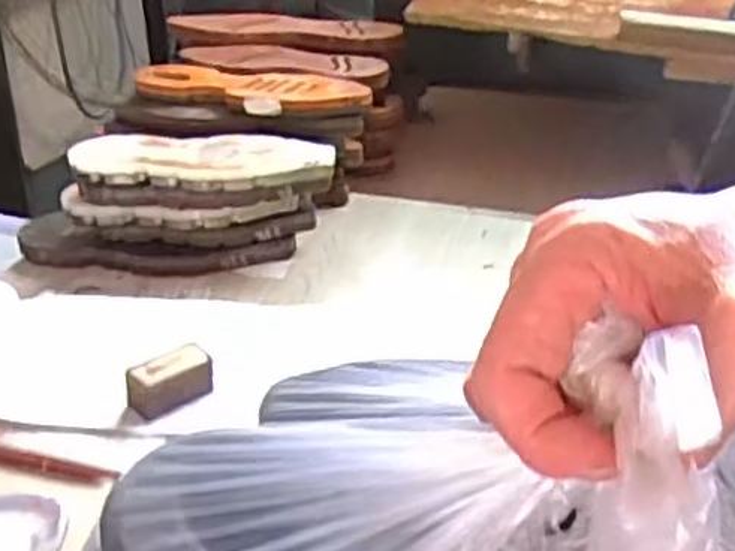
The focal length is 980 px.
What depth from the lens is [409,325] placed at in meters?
1.011

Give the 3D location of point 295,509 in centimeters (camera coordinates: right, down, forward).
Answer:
(-2.2, 7.3, 30.7)

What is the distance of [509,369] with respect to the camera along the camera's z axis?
25.2 centimetres

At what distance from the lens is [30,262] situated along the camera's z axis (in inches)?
42.13

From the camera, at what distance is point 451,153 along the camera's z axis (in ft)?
4.156

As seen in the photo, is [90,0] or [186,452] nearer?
[186,452]

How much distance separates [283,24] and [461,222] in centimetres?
39.7

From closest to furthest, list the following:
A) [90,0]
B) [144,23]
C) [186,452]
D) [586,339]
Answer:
[586,339] → [186,452] → [144,23] → [90,0]

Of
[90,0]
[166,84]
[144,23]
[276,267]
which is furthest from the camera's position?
[90,0]

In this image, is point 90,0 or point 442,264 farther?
point 90,0

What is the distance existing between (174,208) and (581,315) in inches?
31.59

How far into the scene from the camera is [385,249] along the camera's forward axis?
3.647 feet

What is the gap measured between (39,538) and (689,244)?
544mm

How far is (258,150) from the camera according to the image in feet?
3.356

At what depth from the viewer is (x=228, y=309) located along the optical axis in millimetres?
945

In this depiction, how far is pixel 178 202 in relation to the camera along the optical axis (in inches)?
39.78

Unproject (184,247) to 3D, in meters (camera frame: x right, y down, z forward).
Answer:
(-0.196, -0.030, 1.059)

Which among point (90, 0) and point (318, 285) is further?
point (90, 0)

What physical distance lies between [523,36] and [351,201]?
322 millimetres

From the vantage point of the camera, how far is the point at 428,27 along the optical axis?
49.03 inches

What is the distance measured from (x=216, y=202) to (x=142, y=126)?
20.8 centimetres

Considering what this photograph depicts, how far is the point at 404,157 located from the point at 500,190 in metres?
0.131

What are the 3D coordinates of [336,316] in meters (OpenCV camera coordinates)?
(-0.032, 0.042, 1.003)
